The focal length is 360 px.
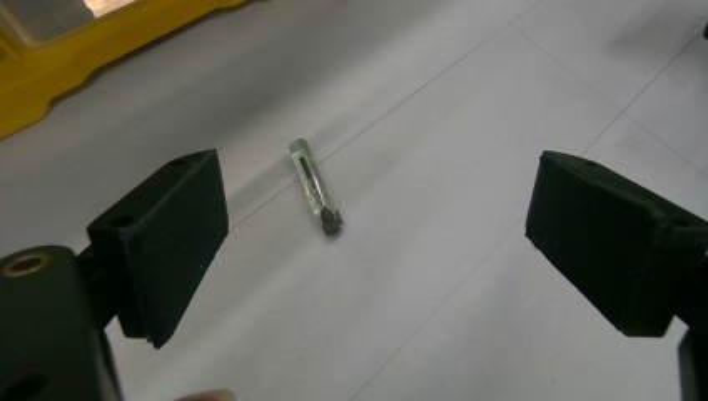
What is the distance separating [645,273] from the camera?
0.220ft

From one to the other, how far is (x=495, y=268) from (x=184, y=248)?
0.148m

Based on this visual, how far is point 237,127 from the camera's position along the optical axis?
0.193m

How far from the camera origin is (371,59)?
221 mm

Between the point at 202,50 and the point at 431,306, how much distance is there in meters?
0.189

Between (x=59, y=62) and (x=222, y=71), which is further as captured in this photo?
(x=222, y=71)

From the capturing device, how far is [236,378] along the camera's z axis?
0.148 meters

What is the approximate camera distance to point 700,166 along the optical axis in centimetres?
21.6

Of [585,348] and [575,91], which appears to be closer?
[585,348]

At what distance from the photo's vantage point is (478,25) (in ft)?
0.796

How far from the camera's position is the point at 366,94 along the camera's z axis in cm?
21.0

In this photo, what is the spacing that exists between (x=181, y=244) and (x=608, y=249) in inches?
3.53

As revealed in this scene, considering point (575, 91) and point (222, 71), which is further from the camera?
point (575, 91)

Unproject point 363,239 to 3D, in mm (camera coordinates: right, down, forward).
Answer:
(4, 19, 177)

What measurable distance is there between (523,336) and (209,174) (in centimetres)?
15.4

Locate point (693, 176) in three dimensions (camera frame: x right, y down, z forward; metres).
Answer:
(0.200, -0.015, 0.212)

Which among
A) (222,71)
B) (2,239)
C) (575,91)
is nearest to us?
(2,239)

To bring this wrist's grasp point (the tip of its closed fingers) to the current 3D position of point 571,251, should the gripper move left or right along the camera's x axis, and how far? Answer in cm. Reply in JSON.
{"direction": "right", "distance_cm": 4.6}

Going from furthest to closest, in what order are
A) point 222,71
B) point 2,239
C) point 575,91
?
point 575,91
point 222,71
point 2,239

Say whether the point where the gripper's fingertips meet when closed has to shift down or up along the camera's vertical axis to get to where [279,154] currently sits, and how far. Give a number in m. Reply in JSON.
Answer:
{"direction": "up", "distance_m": 0.020}

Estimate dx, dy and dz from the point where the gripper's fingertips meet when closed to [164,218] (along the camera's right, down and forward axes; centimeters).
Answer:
(-4.2, 0.8, -3.7)

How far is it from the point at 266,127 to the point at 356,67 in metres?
0.067

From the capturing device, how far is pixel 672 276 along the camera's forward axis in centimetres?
6.6

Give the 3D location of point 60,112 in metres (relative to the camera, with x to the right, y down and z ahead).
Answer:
(-0.151, -0.045, 0.185)

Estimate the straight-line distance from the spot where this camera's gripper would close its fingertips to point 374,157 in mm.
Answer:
89

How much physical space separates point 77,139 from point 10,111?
0.090 ft

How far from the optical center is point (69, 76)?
7.00 inches
